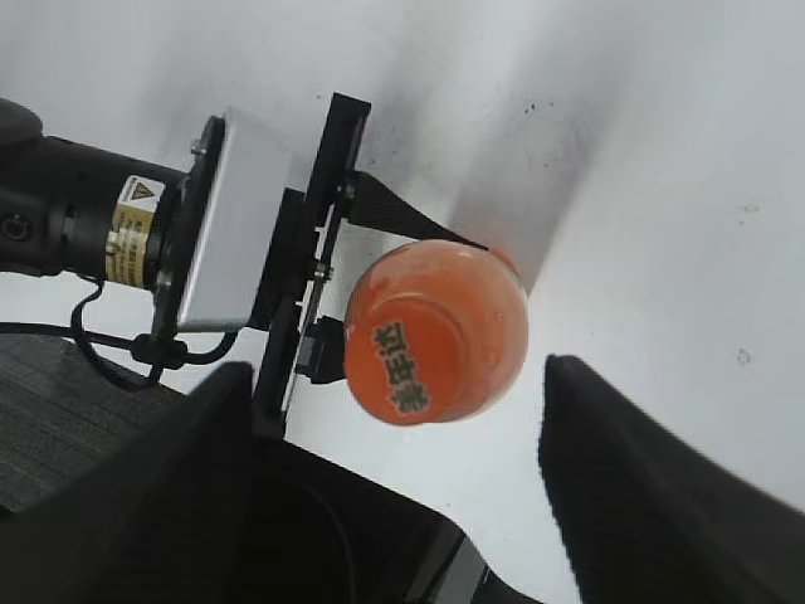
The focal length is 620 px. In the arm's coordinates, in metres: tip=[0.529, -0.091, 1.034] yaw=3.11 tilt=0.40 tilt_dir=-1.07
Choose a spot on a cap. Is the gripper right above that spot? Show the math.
Cap: pixel (410, 352)
Going straight down, the gripper lands at: (419, 379)
Gap right in the image ≈ -0.002 m
Gap up in the image ≈ 0.006 m
Image right, in the arm's axes = (cos(yaw), sin(yaw)) = (cos(3.11), sin(3.11)) = (-1.000, 0.032)
Image up, in the arm's axes = (-sin(yaw), cos(yaw)) = (-0.032, -1.000)
Move = gap right · image right + gap up · image up = -0.002 · (-1.000, 0.032) + 0.006 · (-0.032, -1.000) = (0.002, -0.006) m
Goal = tip + move = (0.529, -0.091) + (0.002, -0.006) = (0.531, -0.097) m
Distance to move = √(0.002² + (-0.006)²) = 0.006 m
Lined up (within 0.02 m)? 0.006 < 0.02, so yes
